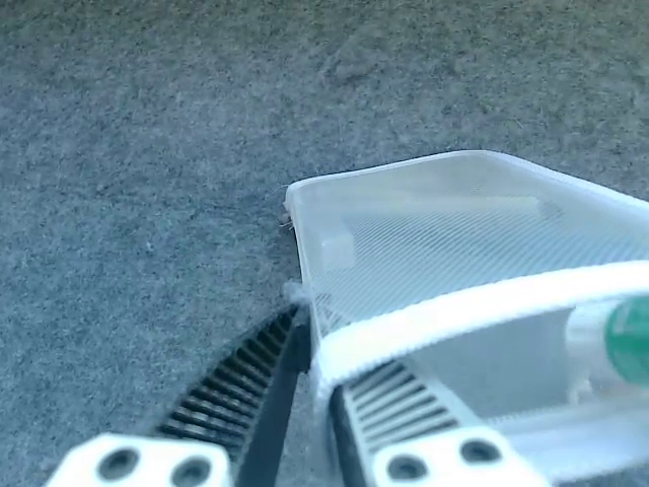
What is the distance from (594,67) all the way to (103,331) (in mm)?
359

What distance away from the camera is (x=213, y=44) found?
34.4cm

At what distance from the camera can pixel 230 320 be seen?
11.17 inches

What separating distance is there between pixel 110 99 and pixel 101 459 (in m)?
0.329

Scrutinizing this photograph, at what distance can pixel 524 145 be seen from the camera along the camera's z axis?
29.1cm

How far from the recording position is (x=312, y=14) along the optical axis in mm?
339

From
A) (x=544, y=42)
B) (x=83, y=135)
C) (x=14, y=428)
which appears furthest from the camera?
(x=83, y=135)

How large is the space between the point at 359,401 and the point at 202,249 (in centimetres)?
22.9

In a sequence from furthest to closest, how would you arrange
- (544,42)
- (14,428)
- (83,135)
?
(83,135) > (544,42) > (14,428)

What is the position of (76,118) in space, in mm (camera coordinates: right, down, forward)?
(-184, -93, 341)

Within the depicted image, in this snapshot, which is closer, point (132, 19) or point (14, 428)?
point (14, 428)

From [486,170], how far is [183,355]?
0.705ft

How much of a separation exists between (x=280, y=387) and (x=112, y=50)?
344 mm

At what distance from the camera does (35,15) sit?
14.76 inches

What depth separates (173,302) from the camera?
29.1cm

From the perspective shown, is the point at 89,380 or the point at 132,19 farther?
the point at 132,19

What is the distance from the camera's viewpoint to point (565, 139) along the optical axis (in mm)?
289

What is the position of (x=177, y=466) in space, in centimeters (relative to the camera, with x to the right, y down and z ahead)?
(-2.3, 3.4, 7.1)

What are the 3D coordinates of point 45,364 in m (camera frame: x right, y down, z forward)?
(-0.177, 0.077, 0.291)

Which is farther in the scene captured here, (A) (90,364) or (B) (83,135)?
(B) (83,135)

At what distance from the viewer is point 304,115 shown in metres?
0.317

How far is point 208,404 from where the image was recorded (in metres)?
0.090

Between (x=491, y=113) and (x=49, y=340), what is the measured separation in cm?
32.1
